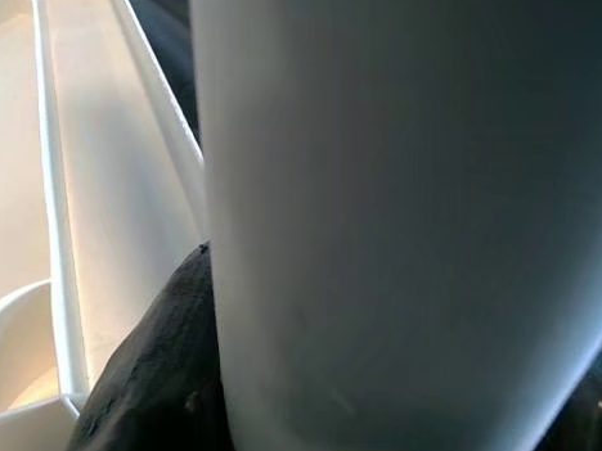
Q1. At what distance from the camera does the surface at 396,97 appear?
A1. The surface at 396,97 sits about 4 cm away.

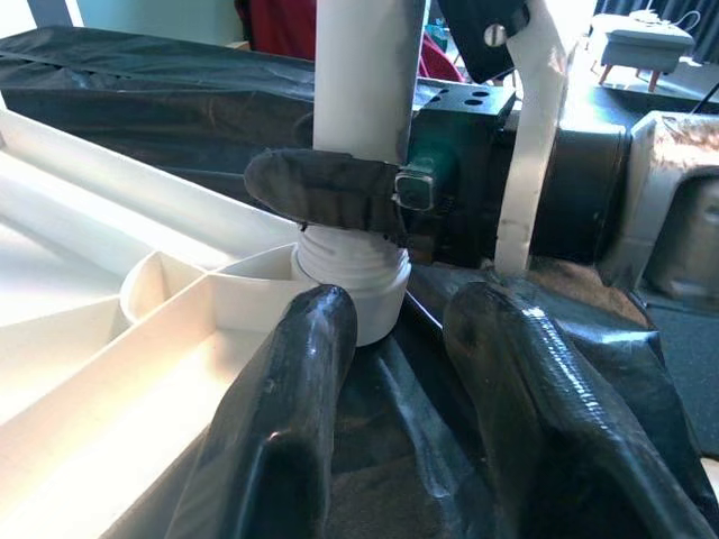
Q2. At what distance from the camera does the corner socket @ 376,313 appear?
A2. The corner socket @ 376,313 sits about 19 cm away.

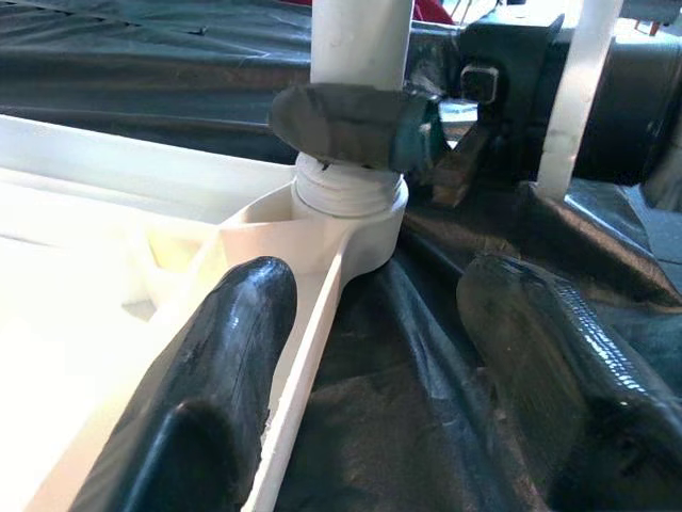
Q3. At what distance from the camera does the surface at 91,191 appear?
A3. The surface at 91,191 sits about 21 cm away.

